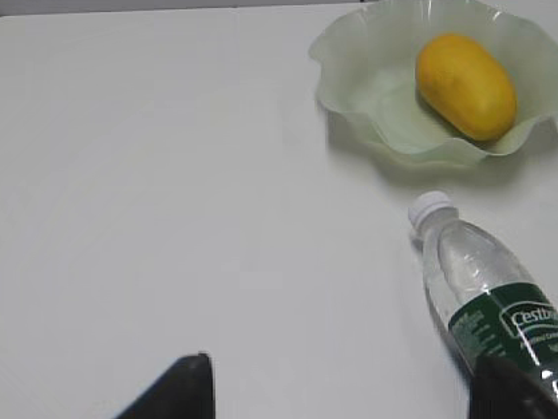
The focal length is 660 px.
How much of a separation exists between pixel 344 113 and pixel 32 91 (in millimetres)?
291

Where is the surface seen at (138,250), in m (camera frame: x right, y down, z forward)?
(-0.098, 0.029, 0.469)

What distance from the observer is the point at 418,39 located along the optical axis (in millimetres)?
595

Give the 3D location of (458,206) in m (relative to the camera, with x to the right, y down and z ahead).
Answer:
(0.134, -0.002, 0.483)

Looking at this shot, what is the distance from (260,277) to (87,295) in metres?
0.11

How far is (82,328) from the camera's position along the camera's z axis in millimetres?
426

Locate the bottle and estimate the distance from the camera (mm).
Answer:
[513,324], 354 mm

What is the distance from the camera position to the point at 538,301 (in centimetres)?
36.6

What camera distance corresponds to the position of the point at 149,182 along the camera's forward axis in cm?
51.7

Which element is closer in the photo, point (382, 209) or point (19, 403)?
point (19, 403)

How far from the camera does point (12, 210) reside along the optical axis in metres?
0.50

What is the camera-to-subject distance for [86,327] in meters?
0.43

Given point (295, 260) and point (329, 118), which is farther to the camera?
point (329, 118)

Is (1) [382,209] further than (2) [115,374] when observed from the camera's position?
Yes

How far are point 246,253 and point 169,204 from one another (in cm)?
7.9

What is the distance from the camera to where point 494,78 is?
510 millimetres

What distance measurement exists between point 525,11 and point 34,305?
1.777 ft

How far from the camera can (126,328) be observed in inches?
16.70
